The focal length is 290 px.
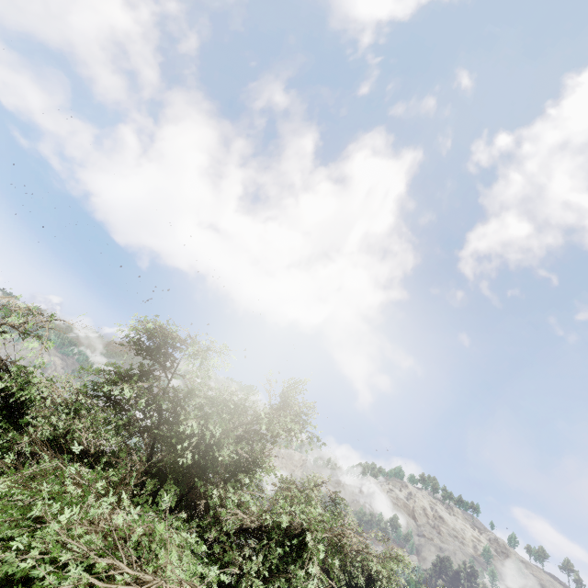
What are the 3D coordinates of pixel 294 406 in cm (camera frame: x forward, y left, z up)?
(520, -1, -199)

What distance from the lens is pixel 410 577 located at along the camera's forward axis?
27.6m

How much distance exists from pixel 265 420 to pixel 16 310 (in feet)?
11.8

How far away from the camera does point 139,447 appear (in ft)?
13.7

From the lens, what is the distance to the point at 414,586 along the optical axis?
89.9 feet

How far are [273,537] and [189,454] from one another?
200 centimetres

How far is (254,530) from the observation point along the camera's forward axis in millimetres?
4414

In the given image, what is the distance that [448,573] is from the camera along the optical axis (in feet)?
204

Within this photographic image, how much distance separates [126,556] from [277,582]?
3038 millimetres

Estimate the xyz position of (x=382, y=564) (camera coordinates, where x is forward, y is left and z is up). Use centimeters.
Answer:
(789, -238, -726)

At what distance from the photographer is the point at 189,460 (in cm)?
398

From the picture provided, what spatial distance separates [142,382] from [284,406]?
7.10 feet

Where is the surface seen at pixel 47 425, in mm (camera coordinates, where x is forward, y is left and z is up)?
(4824, 4048, -2163)

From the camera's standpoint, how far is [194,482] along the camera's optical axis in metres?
4.54

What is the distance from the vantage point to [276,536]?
4359 mm

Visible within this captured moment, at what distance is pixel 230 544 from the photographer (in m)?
4.14

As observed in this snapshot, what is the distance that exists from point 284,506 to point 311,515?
1.36 feet

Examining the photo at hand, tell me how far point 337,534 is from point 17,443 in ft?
14.3
